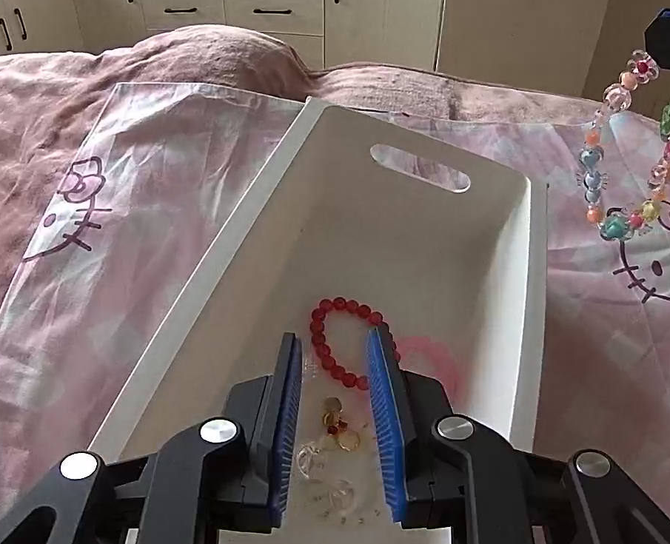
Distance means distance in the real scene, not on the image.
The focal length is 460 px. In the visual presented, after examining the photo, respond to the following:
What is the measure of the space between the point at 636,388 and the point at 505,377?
16.8cm

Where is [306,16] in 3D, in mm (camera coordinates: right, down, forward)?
(-90, -823, 1306)

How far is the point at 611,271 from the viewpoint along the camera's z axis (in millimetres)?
362

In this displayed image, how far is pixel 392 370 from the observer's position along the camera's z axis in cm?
10.3

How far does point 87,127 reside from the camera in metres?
0.425

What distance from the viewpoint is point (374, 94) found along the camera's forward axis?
1.679 feet

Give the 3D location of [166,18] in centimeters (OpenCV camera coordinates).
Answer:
(-62.3, -91.8, 139.9)

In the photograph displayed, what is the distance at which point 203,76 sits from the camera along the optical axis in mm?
457

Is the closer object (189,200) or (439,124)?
(189,200)

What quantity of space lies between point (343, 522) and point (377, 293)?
6.71 inches

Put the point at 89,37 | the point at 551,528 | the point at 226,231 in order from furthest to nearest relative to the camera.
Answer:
1. the point at 89,37
2. the point at 226,231
3. the point at 551,528

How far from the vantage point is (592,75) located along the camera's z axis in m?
0.937

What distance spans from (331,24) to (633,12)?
3.037 ft

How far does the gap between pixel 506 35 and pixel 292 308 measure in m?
0.918

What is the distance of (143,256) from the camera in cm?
33.0

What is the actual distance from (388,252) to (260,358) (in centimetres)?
13.6

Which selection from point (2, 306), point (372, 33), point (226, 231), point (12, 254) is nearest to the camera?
point (226, 231)

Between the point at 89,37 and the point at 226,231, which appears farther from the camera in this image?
the point at 89,37

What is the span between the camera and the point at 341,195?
0.376 meters

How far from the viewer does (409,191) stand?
35.1 cm

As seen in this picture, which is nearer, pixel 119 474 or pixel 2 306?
pixel 119 474

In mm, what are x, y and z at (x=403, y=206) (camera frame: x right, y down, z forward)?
(55, -53, 363)

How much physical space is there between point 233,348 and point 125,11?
1682mm
